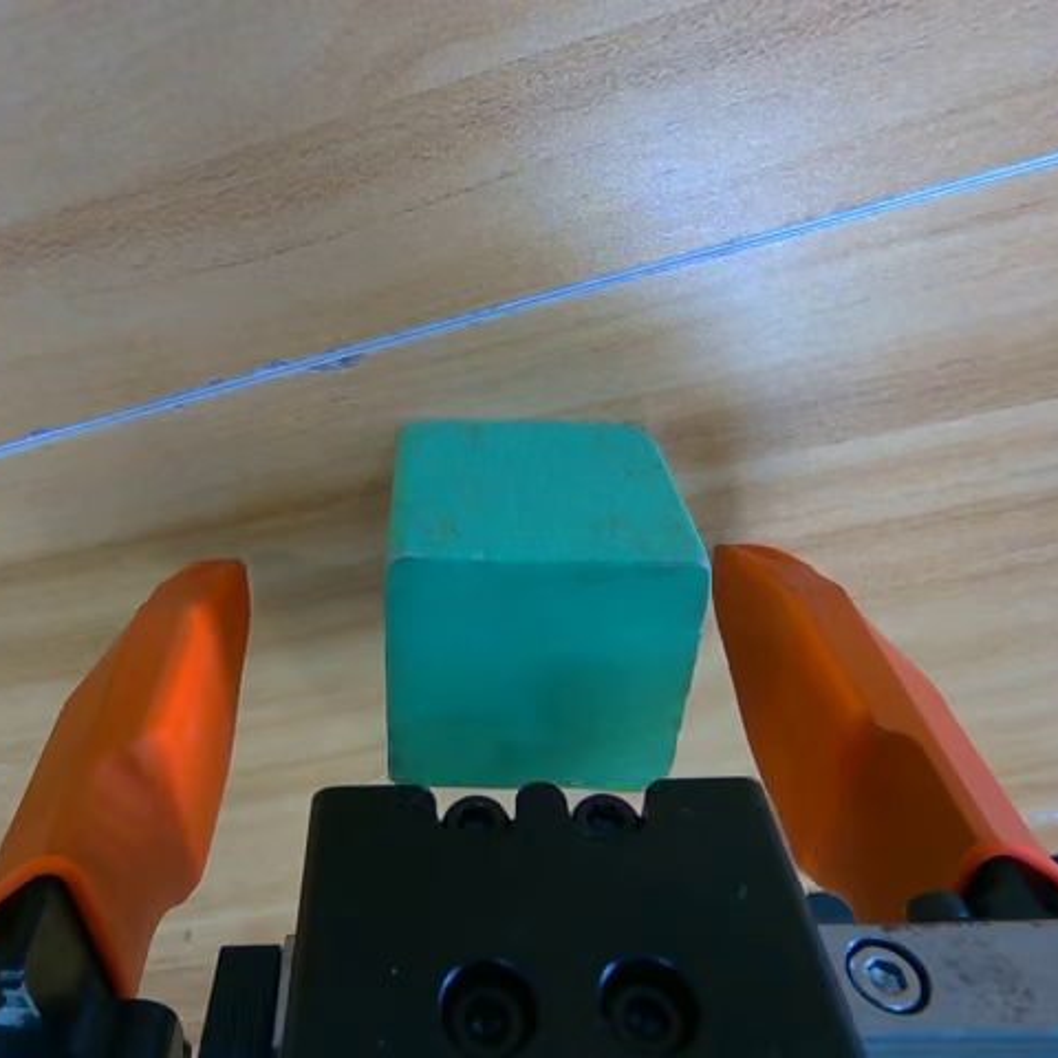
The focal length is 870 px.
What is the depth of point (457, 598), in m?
0.105
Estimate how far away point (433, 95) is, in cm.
11.4
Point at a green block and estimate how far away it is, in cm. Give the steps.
Position in the image: (549, 563)
Edge pixels: (386, 602), (703, 608)
Apparent size = sqrt((703 - 386)^2 + (608 - 602)^2) = 317 px
Physical size: about 3.8 cm
Distance = focal length * physical size / apparent size = 870 * 3.8 / 317 = 10.4 cm
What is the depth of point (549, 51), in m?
0.111
